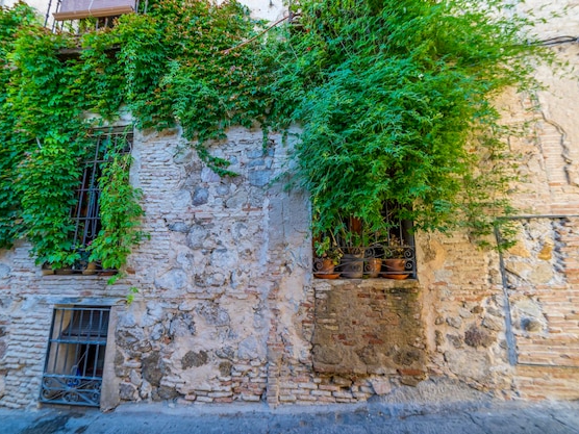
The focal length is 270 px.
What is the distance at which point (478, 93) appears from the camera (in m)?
2.83

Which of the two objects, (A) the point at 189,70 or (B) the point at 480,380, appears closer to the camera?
(B) the point at 480,380

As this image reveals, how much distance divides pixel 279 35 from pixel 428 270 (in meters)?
3.57

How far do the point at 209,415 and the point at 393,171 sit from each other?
3.22 meters

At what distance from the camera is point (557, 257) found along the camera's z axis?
3.07 meters

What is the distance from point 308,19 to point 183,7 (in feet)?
5.87

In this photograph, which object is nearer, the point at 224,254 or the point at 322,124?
the point at 322,124

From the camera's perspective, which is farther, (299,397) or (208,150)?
(208,150)

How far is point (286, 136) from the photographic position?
350cm

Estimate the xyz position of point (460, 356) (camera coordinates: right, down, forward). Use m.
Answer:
(1.81, 1.48, 2.98)

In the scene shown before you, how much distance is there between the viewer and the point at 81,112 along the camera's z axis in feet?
12.1

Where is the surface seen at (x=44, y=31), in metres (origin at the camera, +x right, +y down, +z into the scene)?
(-3.45, -2.60, 3.69)

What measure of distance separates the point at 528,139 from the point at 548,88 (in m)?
0.69

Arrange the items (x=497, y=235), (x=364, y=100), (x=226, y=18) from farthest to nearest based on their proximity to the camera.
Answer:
(x=226, y=18)
(x=497, y=235)
(x=364, y=100)

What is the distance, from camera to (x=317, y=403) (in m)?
2.93

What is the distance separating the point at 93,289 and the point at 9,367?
1.35 m

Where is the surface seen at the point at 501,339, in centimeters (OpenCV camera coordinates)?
(223, 130, 300)

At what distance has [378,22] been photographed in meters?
3.18

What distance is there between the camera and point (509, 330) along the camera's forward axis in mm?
2998

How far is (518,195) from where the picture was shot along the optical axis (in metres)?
3.22

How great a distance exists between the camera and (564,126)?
3316 millimetres

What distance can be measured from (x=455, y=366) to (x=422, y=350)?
15.5 inches

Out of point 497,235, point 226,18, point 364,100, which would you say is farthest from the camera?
point 226,18
